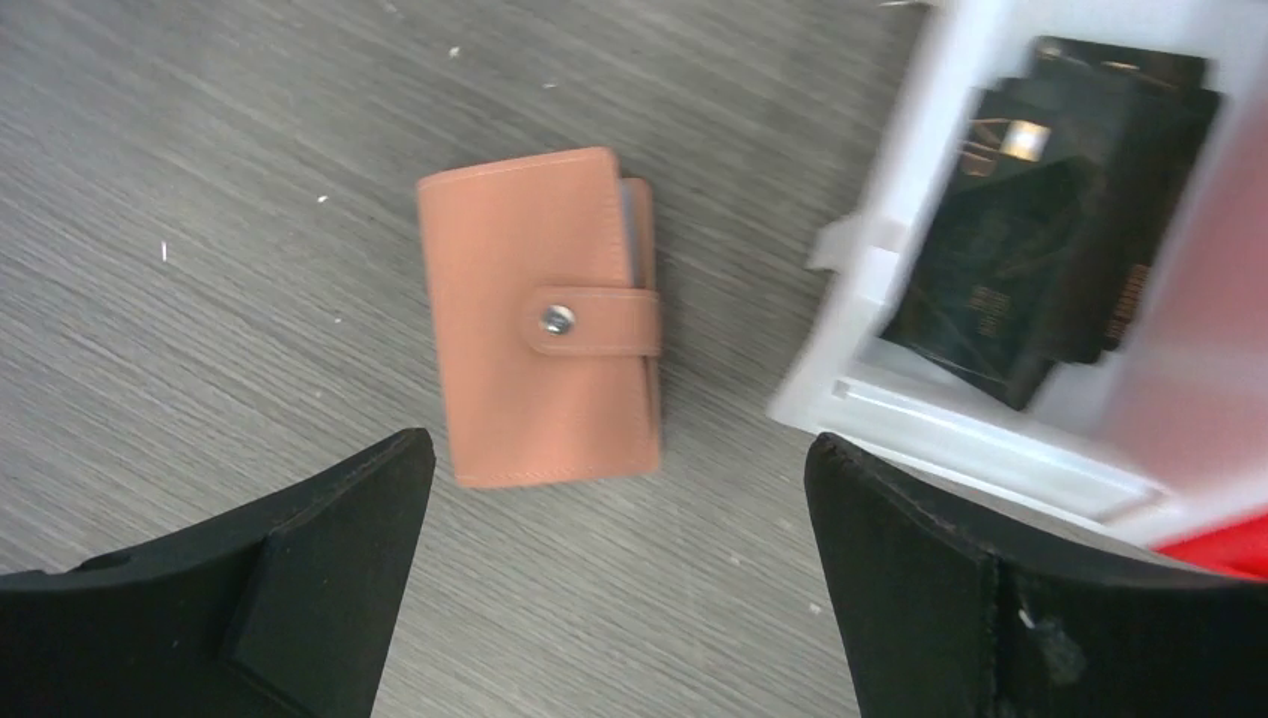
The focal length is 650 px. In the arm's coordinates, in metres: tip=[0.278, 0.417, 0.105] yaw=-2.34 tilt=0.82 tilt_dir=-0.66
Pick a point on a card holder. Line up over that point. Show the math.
Card holder: at (543, 314)
Where the gripper would land: (638, 412)
Offset right in the picture ≈ -0.029 m
Offset up in the picture ≈ 0.030 m
Picture right, in the arm's axes = (cos(yaw), sin(yaw)) = (cos(-2.34), sin(-2.34)) = (-0.696, -0.718)
Picture up, in the arm's axes = (-sin(yaw), cos(yaw)) = (0.718, -0.696)
Move = offset right * picture right + offset up * picture up = -0.029 * (-0.696, -0.718) + 0.030 * (0.718, -0.696) = (0.042, 0.000) m
New position = tip + move = (0.278, 0.417) + (0.042, 0.000) = (0.320, 0.417) m
Length of the move = sqrt(0.042^2 + 0.000^2) = 0.042 m
Lined up already (within 0.02 m)? 0.042 >= 0.02, so no
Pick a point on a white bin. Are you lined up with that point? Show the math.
White bin: at (1129, 455)
Where the gripper would land: (638, 412)
Offset right in the picture ≈ 0.150 m
Offset up in the picture ≈ -0.013 m
Picture right, in the arm's axes = (cos(yaw), sin(yaw)) = (cos(-2.34), sin(-2.34)) = (-0.696, -0.718)
Picture up, in the arm's axes = (-sin(yaw), cos(yaw)) = (0.718, -0.696)
Move = offset right * picture right + offset up * picture up = 0.150 * (-0.696, -0.718) + (-0.013) * (0.718, -0.696) = (-0.114, -0.099) m
New position = tip + move = (0.278, 0.417) + (-0.114, -0.099) = (0.164, 0.318) m
Length of the move = sqrt((-0.114)^2 + (-0.099)^2) = 0.151 m
Lined up (within 0.02 m)? 0.151 >= 0.02, so no
